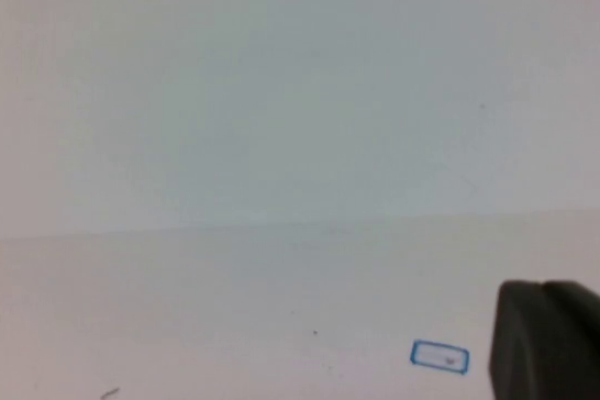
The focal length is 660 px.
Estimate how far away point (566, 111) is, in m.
0.554
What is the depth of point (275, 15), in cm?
51.4
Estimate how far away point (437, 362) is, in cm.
46.7
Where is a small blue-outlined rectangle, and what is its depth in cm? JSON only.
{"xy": [439, 356], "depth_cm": 47.1}
